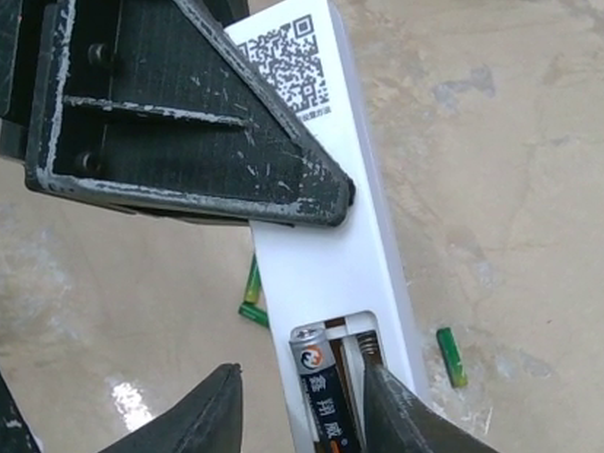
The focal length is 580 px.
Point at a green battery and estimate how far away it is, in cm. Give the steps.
Position in the image: (444, 335)
Endpoints: (441, 327), (461, 387)
Size in the image = √((461 - 441)² + (387 - 327)²) = 63 px
True size ≈ 4.4 cm
Distance from the camera = focal length × true size / size in the image = 580 × 4.4 / 63 = 40.5 cm
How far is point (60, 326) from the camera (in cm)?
43.7
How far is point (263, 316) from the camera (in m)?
0.423
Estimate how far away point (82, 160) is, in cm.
15.5
